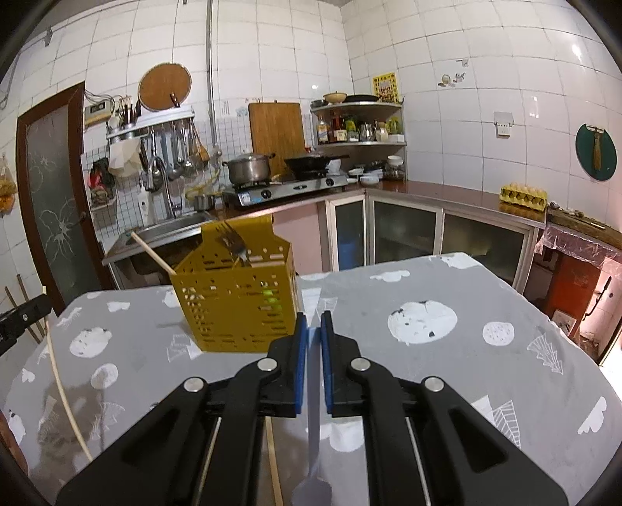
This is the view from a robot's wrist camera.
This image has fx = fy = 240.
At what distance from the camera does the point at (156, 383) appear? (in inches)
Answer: The point at (156, 383) sits 9.4 inches from the camera.
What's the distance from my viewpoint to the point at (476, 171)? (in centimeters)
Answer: From where the picture was taken, the point at (476, 171) is about 128.9 centimeters away.
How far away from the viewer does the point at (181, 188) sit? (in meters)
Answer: In camera coordinates, the point at (181, 188) has a depth of 1.313 meters.
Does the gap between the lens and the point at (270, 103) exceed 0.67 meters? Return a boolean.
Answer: True
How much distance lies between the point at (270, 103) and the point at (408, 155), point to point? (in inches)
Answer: The distance of the point at (270, 103) from the point at (408, 155) is about 45.3 inches.
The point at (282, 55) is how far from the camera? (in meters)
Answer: The point at (282, 55) appears at a camera distance of 1.410 meters.
